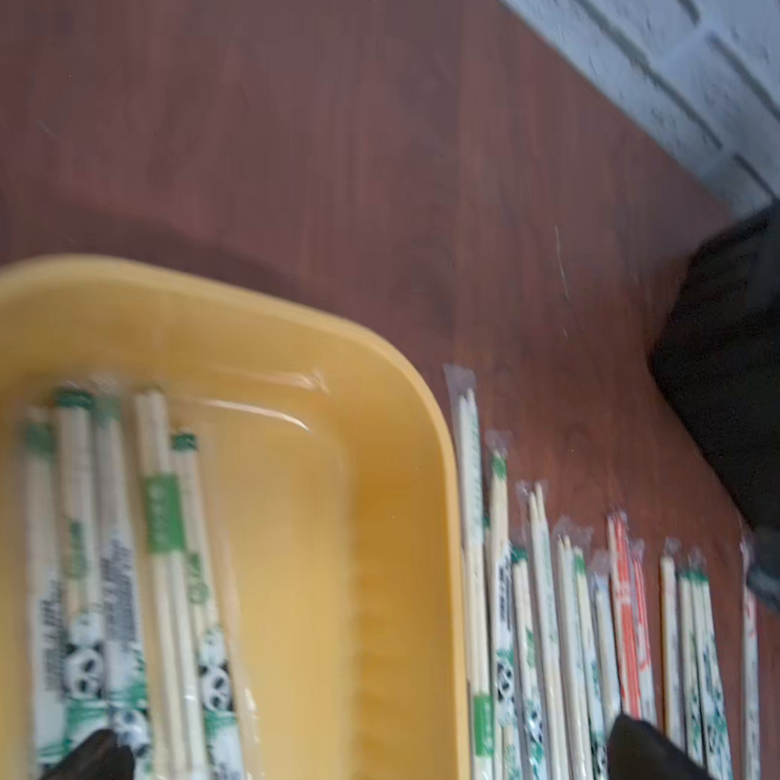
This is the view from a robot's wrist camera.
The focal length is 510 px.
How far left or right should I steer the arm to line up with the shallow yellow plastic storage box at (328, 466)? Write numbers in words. left: two centimetres
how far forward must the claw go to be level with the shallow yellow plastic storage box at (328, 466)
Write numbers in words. fourteen centimetres
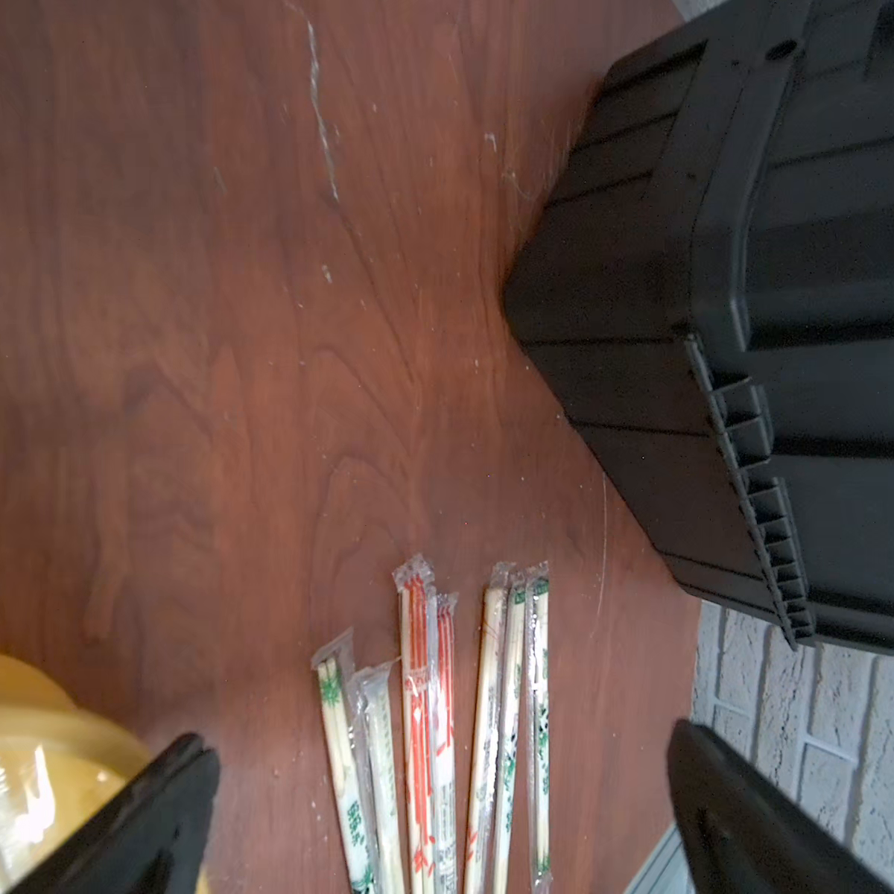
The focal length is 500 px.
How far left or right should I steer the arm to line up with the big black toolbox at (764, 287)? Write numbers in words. right: ten centimetres
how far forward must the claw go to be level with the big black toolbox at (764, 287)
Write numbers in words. eleven centimetres
